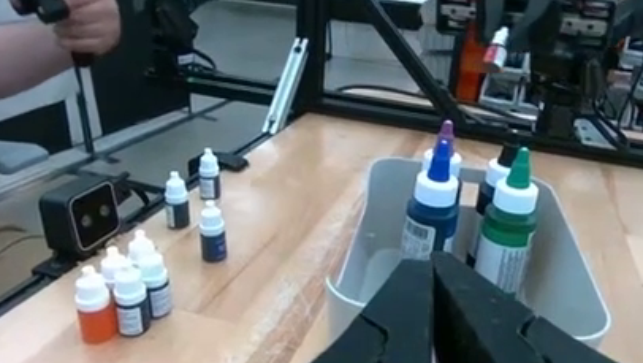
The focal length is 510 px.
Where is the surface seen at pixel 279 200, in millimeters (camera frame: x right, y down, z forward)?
(-39, 18, 507)

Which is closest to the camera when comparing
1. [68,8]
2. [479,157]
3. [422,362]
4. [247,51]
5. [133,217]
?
[422,362]

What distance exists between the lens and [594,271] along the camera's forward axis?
0.407 m

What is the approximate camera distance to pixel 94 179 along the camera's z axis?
1.344 ft

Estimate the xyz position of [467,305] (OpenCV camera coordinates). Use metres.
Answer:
(0.023, 0.019, 0.077)

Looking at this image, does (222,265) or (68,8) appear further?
(68,8)

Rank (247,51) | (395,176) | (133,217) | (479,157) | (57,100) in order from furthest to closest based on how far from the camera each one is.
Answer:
(247,51) > (57,100) > (479,157) > (133,217) > (395,176)

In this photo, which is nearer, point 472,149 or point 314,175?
point 314,175

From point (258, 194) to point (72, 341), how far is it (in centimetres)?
22.9

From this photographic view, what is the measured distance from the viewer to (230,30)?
3.865 m

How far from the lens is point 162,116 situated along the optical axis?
10.132 ft

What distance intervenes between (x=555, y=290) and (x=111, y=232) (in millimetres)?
331

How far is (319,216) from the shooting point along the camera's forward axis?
1.582 feet

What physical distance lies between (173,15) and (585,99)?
0.598 m

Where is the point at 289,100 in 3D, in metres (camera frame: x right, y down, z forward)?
(-0.042, -0.110, 0.706)

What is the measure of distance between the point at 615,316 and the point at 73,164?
8.270 feet

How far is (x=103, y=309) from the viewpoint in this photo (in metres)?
0.319

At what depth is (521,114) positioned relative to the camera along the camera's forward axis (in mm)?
741

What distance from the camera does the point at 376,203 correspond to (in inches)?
15.66

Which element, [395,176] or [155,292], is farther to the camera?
[395,176]

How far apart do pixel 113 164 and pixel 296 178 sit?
2.150 m

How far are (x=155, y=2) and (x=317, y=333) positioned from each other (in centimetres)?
61.6

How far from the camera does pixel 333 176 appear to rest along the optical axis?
56.3 centimetres
